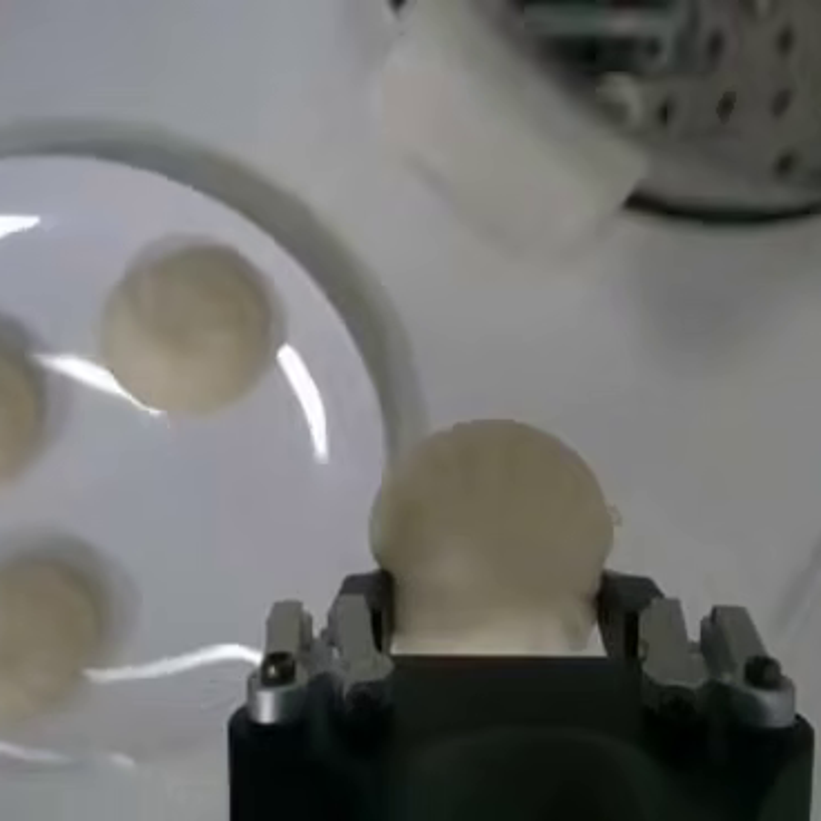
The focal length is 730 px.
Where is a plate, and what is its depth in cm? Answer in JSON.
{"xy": [213, 505], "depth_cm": 43.6}
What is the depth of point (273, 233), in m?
0.42
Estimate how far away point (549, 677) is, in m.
0.16
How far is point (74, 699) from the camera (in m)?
0.44
